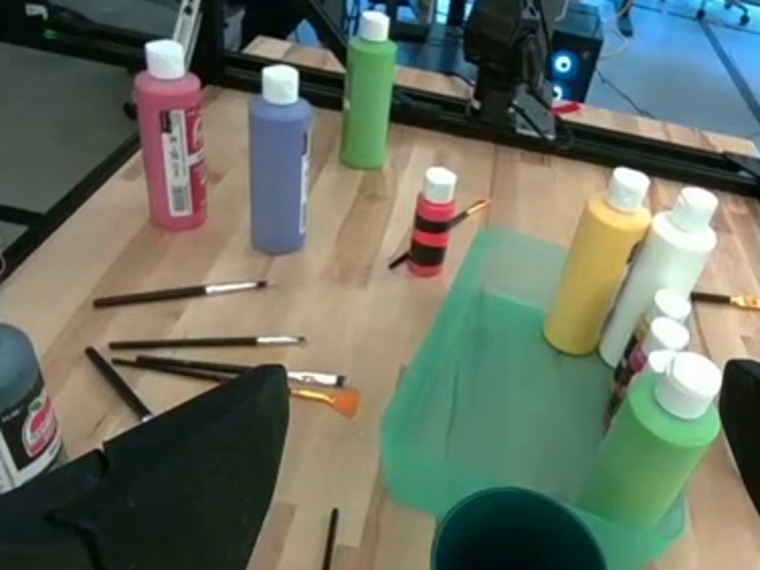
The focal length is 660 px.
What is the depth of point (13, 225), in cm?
185.5
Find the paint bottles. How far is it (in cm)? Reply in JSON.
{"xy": [279, 156], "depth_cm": 52.8}
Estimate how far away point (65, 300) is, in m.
0.51
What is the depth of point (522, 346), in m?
0.56
